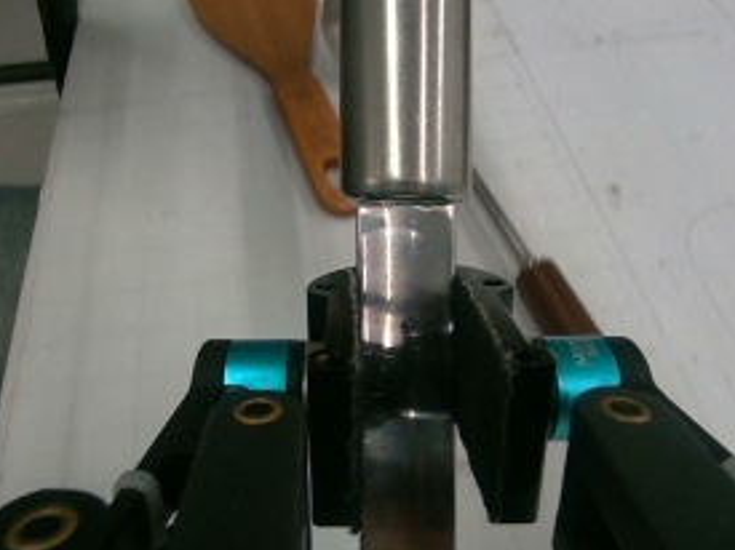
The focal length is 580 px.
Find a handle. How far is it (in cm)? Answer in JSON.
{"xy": [554, 308], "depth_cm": 20.7}
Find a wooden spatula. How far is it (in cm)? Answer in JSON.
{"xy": [255, 9], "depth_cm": 33.8}
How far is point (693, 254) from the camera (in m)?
0.237
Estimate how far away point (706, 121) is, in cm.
28.2
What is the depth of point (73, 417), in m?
0.207
